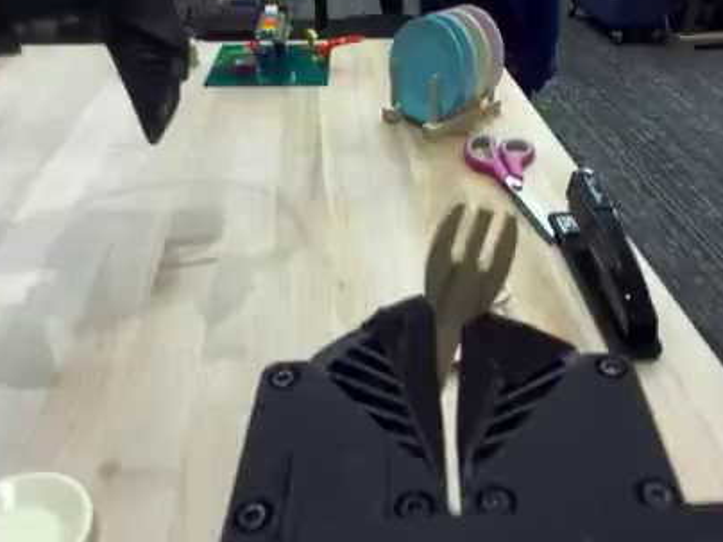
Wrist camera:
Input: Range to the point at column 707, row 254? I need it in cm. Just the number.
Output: 185.8
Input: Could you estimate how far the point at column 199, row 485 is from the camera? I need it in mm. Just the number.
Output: 381
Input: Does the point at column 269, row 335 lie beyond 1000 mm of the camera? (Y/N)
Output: N
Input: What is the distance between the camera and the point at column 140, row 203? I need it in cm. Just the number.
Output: 62.7
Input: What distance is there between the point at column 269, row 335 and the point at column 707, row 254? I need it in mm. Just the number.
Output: 1770
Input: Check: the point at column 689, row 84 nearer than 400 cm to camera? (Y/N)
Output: Y
